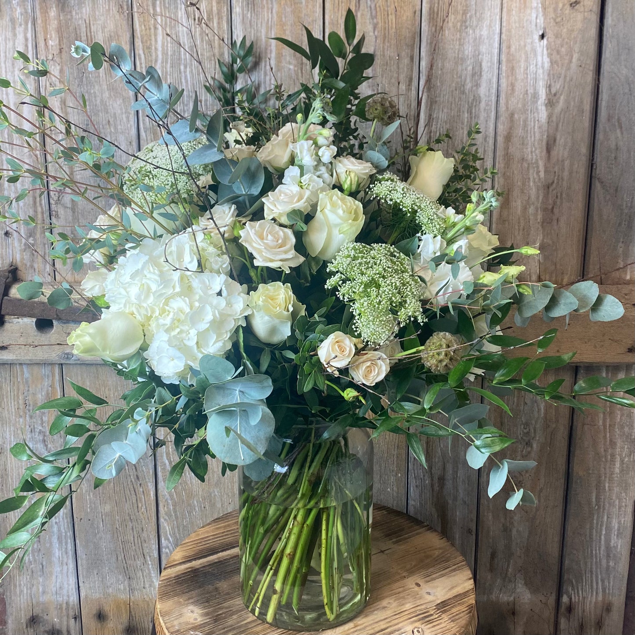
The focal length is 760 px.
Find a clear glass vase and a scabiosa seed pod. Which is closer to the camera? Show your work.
Clear glass vase: at (307, 530), depth ≈ 91.1 cm
Scabiosa seed pod: at (441, 352), depth ≈ 79.7 cm
Compare the depths: 79.7 < 91.1
Closer to the camera: scabiosa seed pod
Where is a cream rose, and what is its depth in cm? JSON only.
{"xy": [108, 337], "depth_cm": 78.4}
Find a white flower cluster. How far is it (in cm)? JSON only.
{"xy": [177, 300], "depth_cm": 78.1}
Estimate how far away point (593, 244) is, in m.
1.235
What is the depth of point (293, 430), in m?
0.903
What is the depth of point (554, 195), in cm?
122.4
